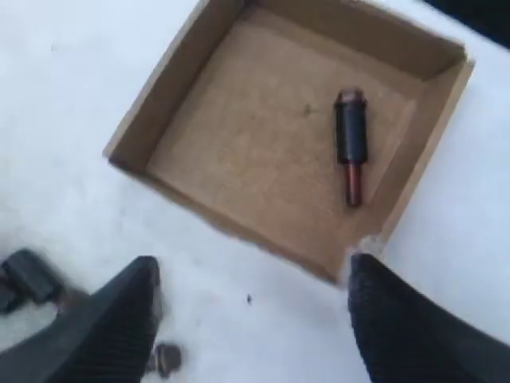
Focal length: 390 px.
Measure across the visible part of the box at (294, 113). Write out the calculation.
Physical size: about 15.9 cm
Edges: (168, 50), (420, 176)
Size in pixels = sqrt((420 - 168)^2 + (176 - 50)^2) = 282 px
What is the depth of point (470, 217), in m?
0.251
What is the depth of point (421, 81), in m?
0.261
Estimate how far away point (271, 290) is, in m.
0.245
